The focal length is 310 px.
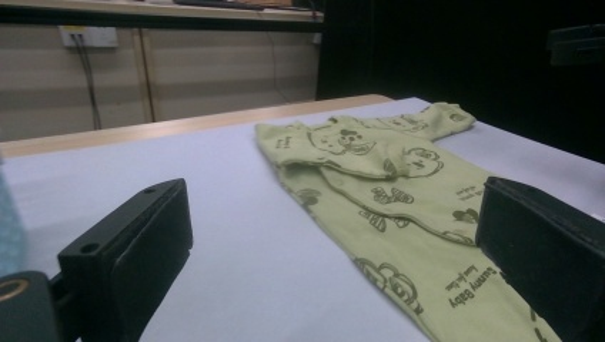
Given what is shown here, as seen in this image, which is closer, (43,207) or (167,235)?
(167,235)

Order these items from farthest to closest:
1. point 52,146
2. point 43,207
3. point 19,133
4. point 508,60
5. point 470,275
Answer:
point 19,133
point 508,60
point 52,146
point 43,207
point 470,275

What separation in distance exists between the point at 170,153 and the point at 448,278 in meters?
0.302

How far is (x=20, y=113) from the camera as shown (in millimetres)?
1100

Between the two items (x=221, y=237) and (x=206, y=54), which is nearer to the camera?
(x=221, y=237)

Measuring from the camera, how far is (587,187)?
37.7 centimetres

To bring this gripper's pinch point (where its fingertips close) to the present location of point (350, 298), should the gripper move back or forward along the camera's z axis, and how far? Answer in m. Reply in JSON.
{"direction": "forward", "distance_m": 0.092}

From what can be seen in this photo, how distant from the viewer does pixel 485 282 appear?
22.2 centimetres

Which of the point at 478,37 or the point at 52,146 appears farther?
the point at 478,37

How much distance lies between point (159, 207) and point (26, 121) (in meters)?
1.438

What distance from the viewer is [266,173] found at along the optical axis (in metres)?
0.333

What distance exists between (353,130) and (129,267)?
1.292ft

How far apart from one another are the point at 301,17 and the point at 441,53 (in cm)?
70.6

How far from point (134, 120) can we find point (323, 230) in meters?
1.364

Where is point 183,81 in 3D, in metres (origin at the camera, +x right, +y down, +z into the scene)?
(-0.553, -0.408, 1.422)

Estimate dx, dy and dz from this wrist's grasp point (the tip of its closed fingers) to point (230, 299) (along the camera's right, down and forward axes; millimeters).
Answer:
(-56, 75, 82)

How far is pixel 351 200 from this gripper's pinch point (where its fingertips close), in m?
0.190

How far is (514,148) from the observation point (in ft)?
1.508

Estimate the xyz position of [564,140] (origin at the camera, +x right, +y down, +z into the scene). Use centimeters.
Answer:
(64.9, -7.5, 76.3)

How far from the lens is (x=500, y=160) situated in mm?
421

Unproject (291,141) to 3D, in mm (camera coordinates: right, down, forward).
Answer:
(-14, -35, 381)

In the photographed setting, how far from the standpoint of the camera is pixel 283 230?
258 millimetres

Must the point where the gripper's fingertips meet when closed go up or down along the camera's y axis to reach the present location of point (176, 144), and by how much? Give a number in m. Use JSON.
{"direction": "up", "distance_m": 0.038}

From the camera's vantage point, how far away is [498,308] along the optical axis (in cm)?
20.6

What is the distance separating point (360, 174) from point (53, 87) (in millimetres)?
1290

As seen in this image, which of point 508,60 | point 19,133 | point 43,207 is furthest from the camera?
point 19,133

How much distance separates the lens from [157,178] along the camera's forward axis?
0.305 meters
